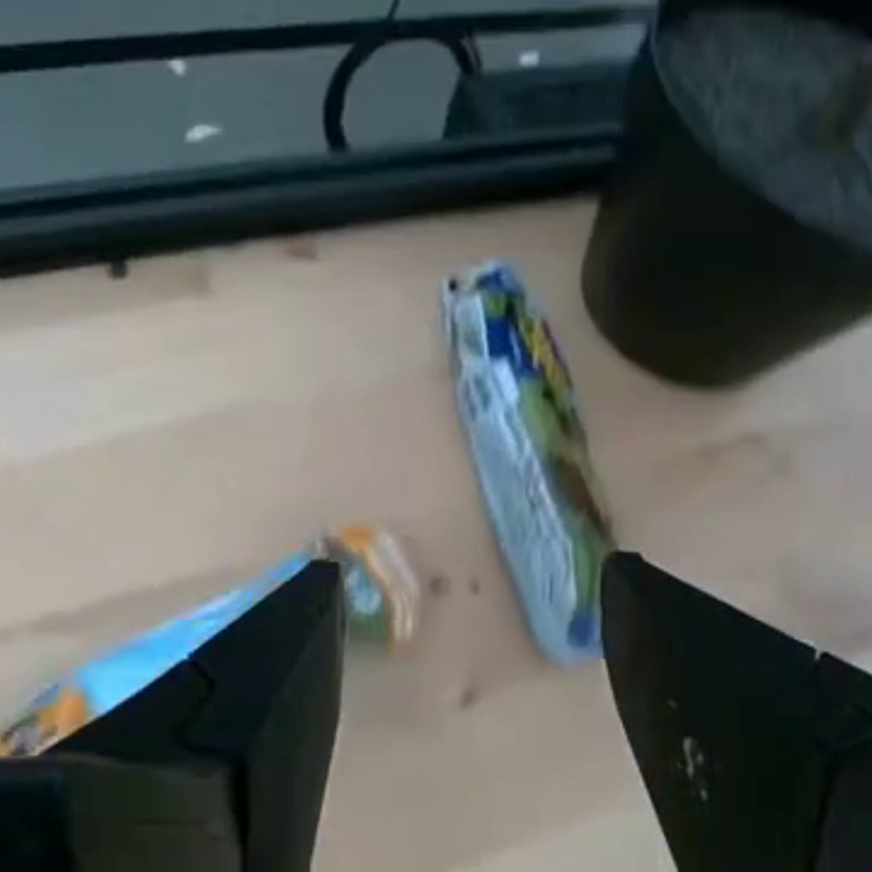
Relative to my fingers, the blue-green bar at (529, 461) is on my right.
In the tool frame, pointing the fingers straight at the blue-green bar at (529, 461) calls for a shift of 3cm right and 3cm down.
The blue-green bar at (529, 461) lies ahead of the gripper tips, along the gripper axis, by 12cm.
